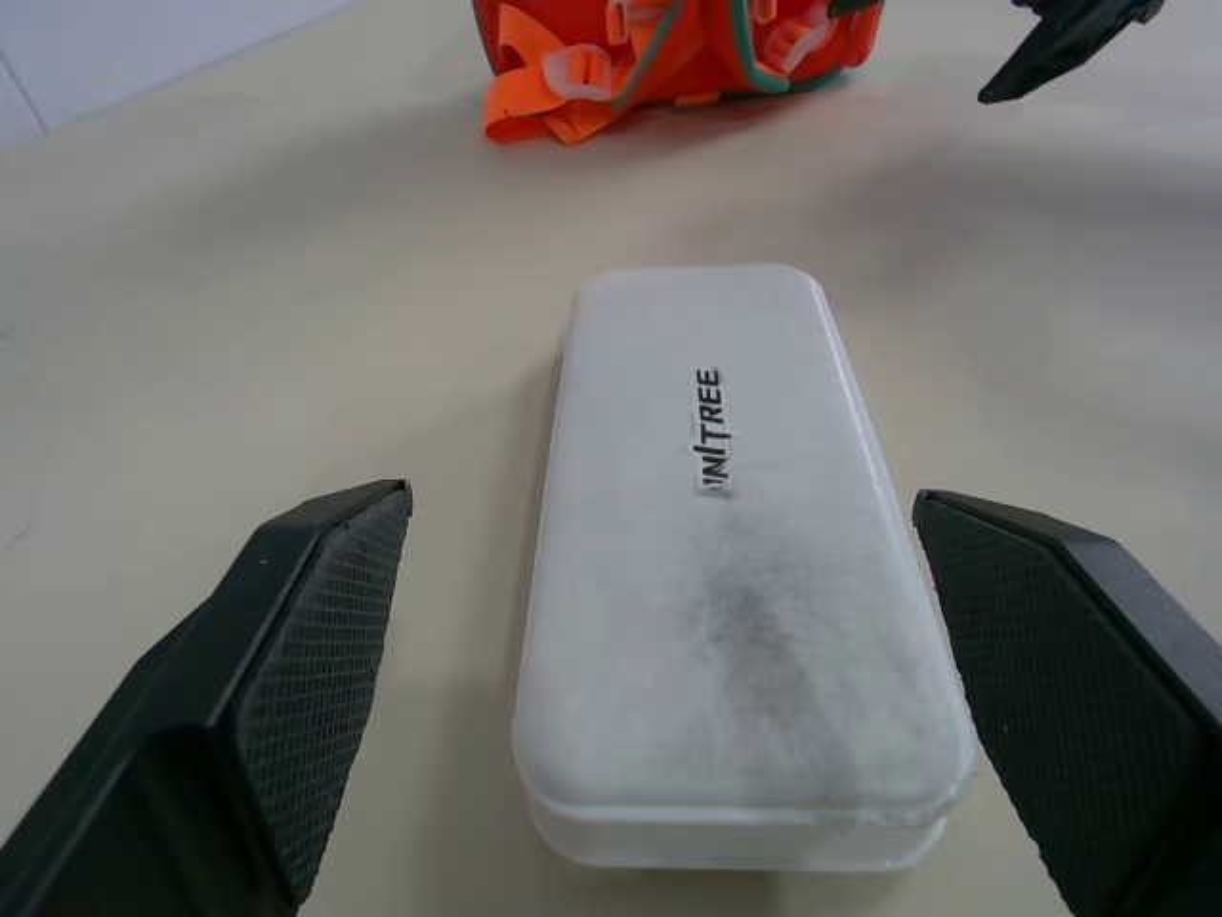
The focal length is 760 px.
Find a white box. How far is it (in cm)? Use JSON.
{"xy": [739, 698], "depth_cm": 11.1}
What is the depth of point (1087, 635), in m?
0.067
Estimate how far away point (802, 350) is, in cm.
18.0
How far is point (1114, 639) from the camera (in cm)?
6.5
